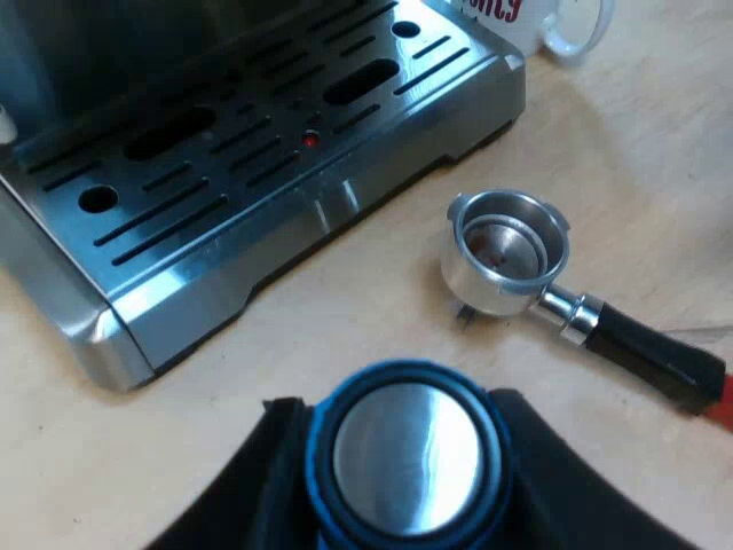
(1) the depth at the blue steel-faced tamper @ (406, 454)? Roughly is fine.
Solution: 8 centimeters.
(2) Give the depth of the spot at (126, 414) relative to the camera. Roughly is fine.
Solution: 35 centimeters.
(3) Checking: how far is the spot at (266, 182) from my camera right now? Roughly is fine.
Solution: 37 centimeters.
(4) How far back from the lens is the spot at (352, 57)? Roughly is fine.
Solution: 43 centimeters.
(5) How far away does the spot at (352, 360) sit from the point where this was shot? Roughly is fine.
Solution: 38 centimeters.
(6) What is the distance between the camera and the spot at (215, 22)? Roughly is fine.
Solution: 41 centimeters.
